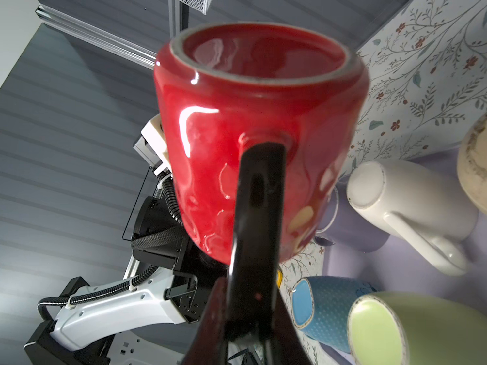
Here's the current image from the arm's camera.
the blue mug at 325,296 camera distance: 0.257 meters
the green mug at 405,328 depth from viewpoint: 0.159 meters
the white mug at 410,200 est. width: 0.078 meters
the white mug at 410,200 ↔ the green mug at 405,328 distance: 0.102 meters
lens-to-white mug at 410,200 distance: 0.208 meters
